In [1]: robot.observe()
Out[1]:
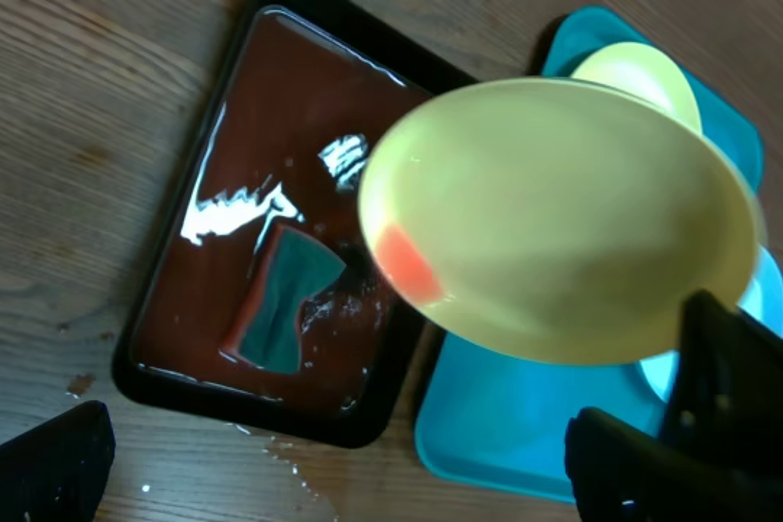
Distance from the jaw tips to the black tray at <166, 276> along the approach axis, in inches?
7.7

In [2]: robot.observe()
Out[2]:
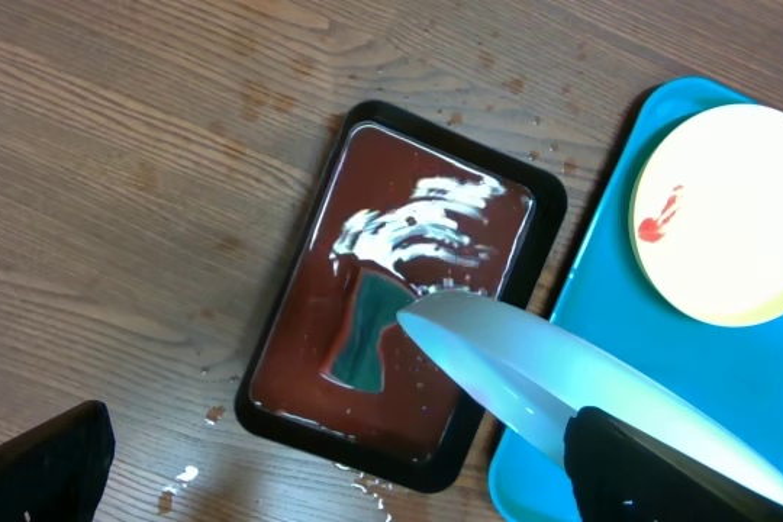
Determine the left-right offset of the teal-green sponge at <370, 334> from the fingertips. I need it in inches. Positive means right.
1.0

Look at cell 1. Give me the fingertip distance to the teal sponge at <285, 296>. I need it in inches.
9.4

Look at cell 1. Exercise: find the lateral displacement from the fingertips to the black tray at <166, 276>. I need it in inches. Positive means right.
-4.4

